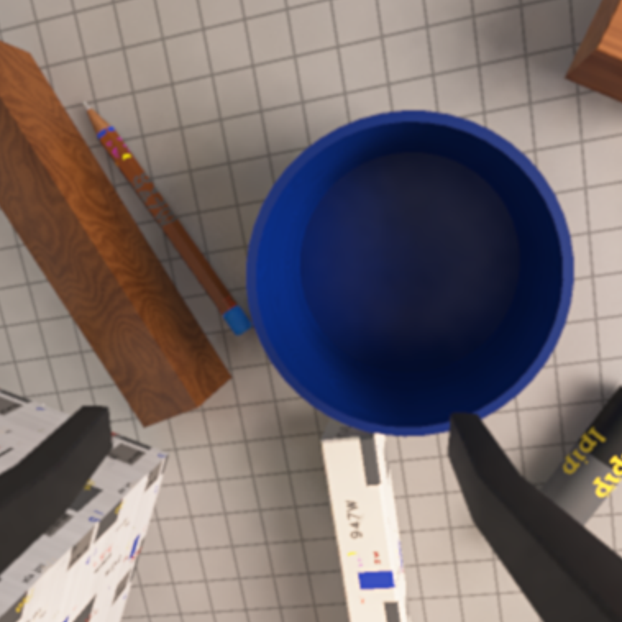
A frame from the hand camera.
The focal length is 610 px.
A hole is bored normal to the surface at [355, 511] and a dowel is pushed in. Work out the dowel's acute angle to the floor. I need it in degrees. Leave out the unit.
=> 90
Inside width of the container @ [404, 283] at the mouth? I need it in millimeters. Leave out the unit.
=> 79
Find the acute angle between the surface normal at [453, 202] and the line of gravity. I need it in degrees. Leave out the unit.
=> 0
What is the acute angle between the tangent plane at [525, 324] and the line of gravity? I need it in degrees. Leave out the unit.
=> 3
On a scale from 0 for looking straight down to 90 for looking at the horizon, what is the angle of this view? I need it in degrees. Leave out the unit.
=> 13
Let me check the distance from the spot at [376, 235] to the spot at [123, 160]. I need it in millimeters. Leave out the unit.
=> 91
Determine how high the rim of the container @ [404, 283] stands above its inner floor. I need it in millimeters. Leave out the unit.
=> 52
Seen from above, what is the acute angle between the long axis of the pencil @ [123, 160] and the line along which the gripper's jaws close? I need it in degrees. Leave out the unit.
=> 54
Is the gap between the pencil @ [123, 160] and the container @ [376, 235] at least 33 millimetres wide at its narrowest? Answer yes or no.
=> No.
